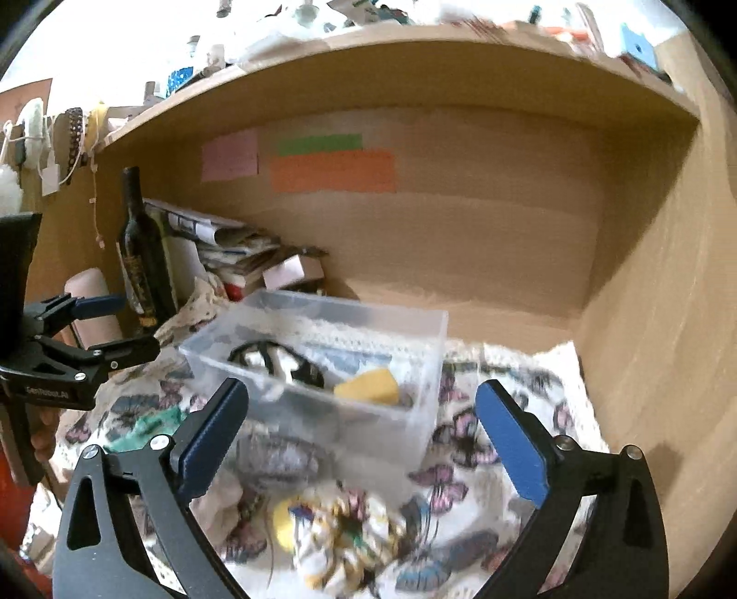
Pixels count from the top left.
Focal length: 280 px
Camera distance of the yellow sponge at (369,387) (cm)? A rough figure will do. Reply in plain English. From the viewpoint of this photo, the yellow sponge at (369,387) is 26 cm away.
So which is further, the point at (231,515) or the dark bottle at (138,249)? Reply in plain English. Of the two, the point at (231,515) and the dark bottle at (138,249), the farther is the dark bottle at (138,249).
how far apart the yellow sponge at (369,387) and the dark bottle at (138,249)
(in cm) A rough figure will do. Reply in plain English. The direct distance between the yellow sponge at (369,387) and the dark bottle at (138,249) works out to 35 cm.
